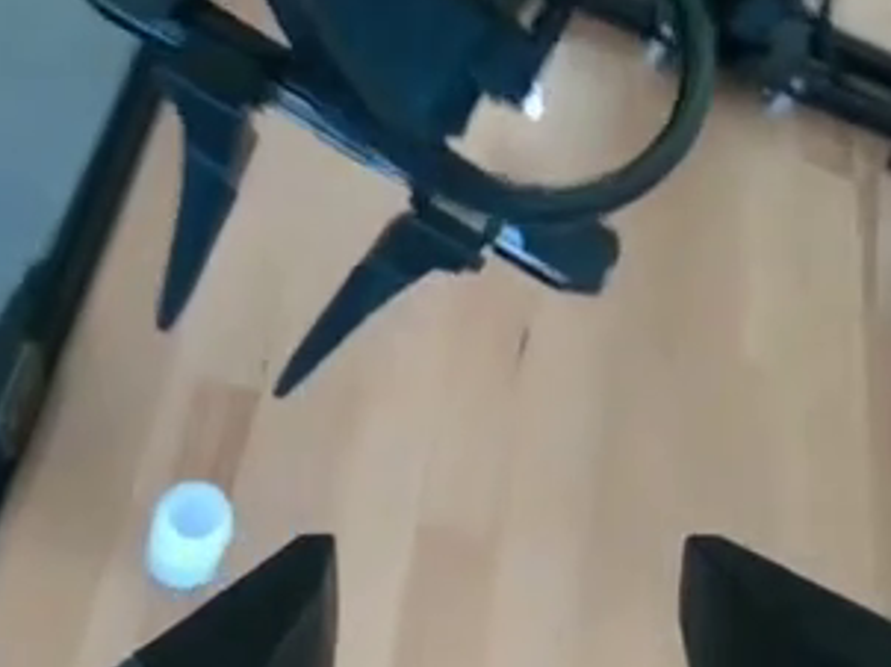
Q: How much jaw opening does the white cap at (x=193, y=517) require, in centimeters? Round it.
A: Around 3 cm, I'd say.
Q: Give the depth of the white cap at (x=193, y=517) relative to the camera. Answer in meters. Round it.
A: The depth is 0.39 m.
